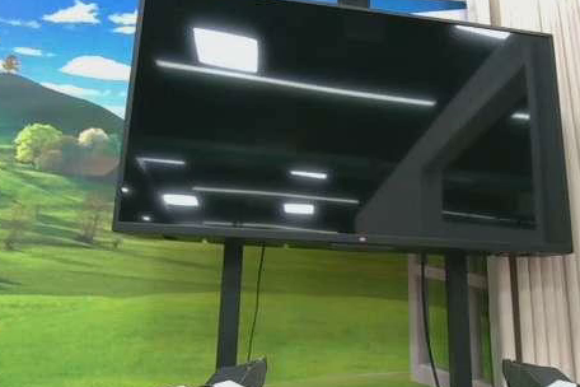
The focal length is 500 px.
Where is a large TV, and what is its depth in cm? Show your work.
Pixel: (295, 122)
Endpoints: (127, 105), (562, 150)
Size in the image = sqrt((562 - 127)^2 + (150 - 105)^2) = 437 px
Physical size ≈ 94.4 cm
Depth = focal length * physical size / size in the image = 500 * 94.4 / 437 = 108.0 cm
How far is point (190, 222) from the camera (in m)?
0.955
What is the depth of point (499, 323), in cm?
115.0
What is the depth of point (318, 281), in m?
1.224
